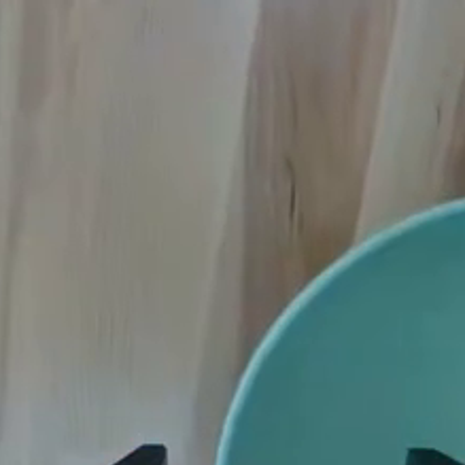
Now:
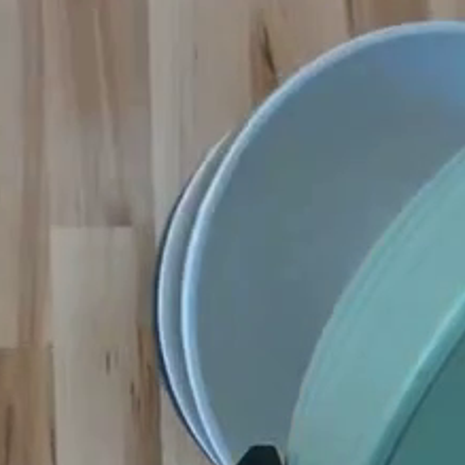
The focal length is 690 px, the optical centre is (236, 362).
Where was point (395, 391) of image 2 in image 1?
moved
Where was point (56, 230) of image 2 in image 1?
out of view
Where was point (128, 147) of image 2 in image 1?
out of view
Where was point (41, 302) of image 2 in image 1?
out of view
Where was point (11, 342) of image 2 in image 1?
out of view
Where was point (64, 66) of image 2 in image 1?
out of view
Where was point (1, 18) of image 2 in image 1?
out of view
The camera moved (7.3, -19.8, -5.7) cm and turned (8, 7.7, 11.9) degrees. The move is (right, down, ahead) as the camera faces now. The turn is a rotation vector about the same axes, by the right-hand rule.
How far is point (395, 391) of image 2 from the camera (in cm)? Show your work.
Match in image 1: it moved, so can't triangulate
Estimated depth ≈ 7.2 cm
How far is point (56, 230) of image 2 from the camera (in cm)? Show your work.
Match in image 1: out of view, so can't triangulate
Estimated depth ≈ 28.9 cm
